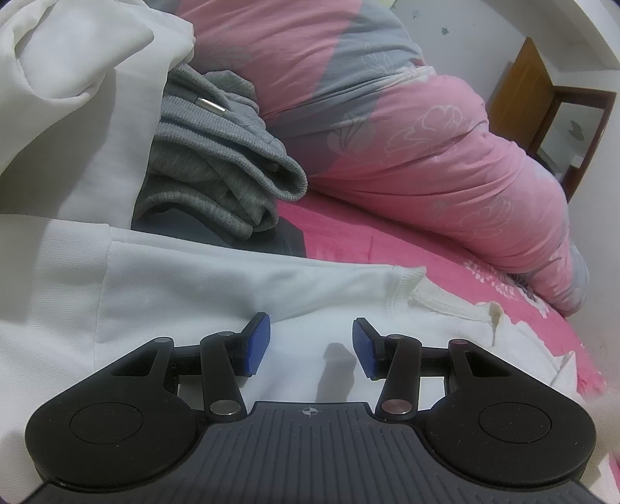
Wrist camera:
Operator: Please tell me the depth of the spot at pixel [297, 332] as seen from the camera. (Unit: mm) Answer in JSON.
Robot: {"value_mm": 159}
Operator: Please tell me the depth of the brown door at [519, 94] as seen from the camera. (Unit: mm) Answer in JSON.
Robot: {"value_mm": 1521}
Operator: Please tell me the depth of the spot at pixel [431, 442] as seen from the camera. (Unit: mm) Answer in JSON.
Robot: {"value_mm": 48}
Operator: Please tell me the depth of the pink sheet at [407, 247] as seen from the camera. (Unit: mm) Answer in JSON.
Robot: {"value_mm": 348}
